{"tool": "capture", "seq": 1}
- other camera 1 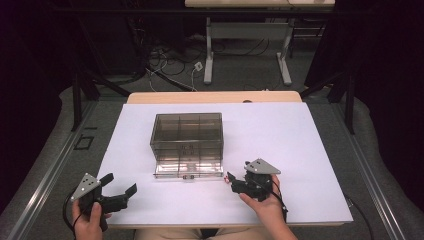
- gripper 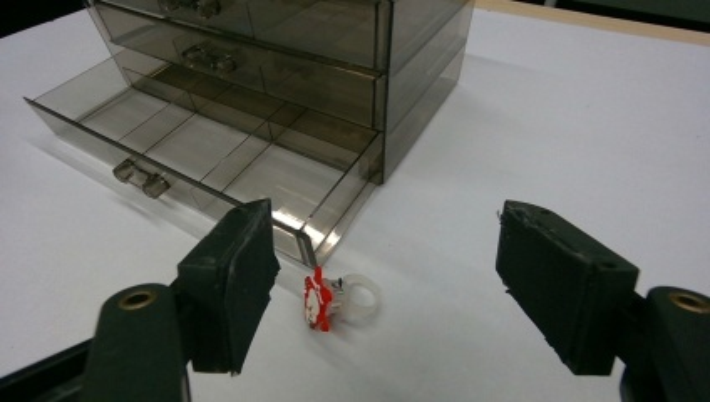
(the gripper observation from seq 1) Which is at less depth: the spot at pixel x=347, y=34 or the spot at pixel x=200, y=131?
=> The spot at pixel x=347, y=34
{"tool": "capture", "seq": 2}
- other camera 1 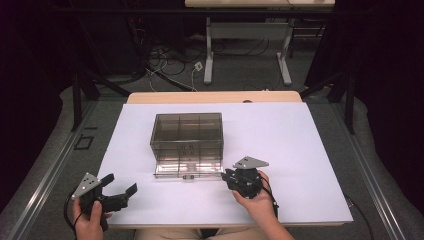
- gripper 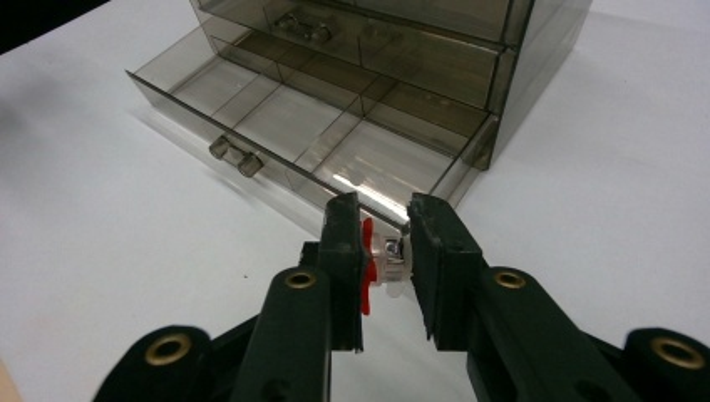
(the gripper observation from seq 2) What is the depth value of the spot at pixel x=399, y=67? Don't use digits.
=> One hundred eighty millimetres
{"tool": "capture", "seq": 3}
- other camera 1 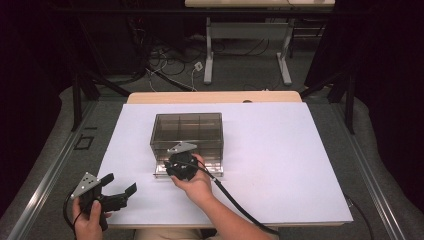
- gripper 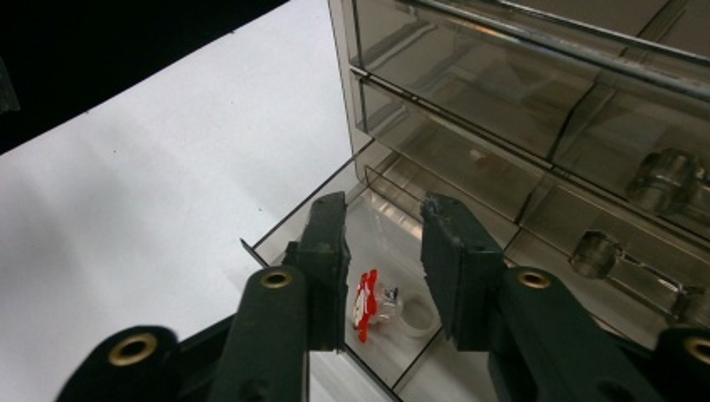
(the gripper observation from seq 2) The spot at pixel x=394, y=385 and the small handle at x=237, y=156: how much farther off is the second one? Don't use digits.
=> Fifty-nine millimetres
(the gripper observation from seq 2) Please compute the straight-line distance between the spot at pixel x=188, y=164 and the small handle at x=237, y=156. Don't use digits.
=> Forty-seven millimetres
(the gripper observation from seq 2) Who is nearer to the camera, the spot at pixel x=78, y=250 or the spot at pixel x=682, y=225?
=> The spot at pixel x=682, y=225
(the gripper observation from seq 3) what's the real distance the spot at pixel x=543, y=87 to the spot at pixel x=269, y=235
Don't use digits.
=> One hundred eight millimetres
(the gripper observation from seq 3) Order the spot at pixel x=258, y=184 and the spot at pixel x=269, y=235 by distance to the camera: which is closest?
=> The spot at pixel x=269, y=235
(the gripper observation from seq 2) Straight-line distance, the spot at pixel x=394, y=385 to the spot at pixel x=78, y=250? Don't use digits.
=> One hundred eighty-two millimetres
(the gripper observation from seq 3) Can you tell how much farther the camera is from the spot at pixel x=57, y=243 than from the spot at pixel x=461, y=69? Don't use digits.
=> Ninety millimetres
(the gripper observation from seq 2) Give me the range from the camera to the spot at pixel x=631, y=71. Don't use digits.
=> Two hundred twenty-six millimetres
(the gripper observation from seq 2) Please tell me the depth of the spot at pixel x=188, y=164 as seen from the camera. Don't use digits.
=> Two hundred twenty-six millimetres
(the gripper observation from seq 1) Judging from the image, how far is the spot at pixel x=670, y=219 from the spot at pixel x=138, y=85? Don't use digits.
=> Three hundred sixty-five millimetres
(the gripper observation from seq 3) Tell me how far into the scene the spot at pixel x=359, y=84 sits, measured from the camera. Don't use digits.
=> One hundred forty-one millimetres
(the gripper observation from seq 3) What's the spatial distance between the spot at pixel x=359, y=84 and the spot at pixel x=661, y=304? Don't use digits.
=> One hundred seventeen millimetres
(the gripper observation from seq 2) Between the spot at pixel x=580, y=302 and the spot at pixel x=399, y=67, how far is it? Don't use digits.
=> One hundred thirty-three millimetres
